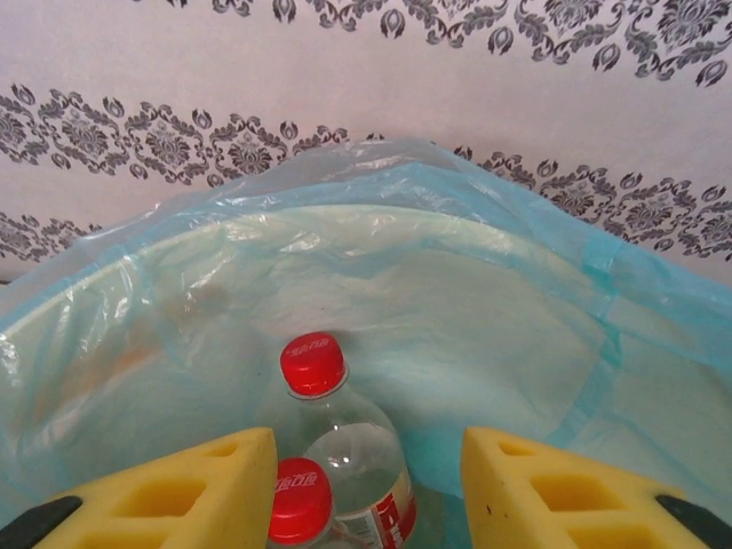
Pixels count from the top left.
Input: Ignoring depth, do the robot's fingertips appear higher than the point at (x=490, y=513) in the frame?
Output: yes
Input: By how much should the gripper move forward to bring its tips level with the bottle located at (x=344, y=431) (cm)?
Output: 9.5 cm
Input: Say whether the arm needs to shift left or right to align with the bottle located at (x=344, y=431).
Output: left
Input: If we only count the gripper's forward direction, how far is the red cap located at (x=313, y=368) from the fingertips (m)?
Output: 0.097 m
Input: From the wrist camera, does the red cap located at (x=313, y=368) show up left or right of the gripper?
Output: left
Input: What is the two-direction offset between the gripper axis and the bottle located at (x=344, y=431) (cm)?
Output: left 1.1 cm, down 8.9 cm
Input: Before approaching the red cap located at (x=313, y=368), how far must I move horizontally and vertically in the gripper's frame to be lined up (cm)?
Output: left 2.4 cm, down 5.2 cm
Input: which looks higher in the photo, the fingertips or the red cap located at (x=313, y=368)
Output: the red cap located at (x=313, y=368)
